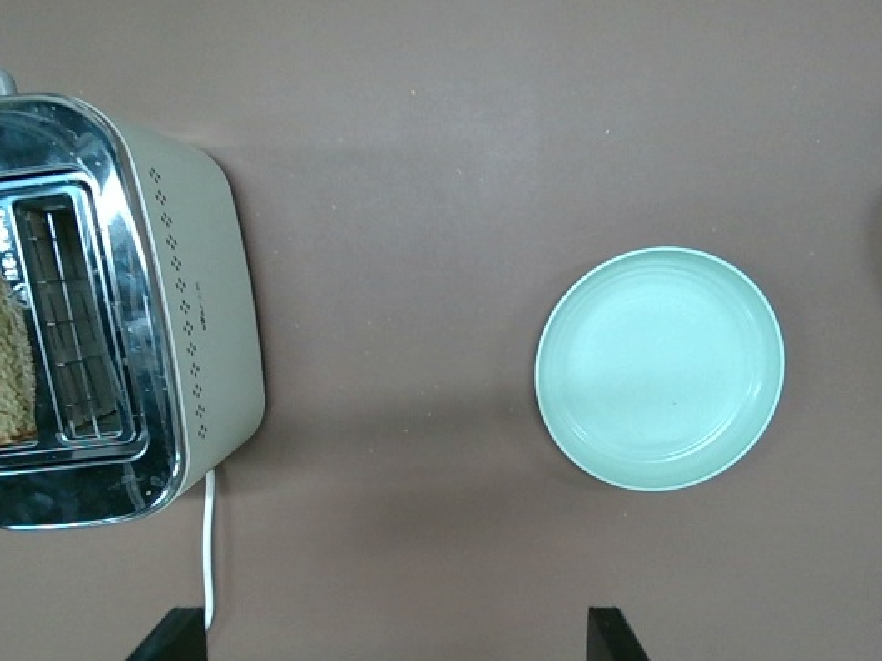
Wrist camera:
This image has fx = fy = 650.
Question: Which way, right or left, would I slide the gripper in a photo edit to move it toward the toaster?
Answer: left

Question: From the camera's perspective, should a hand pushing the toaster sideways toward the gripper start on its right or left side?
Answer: left

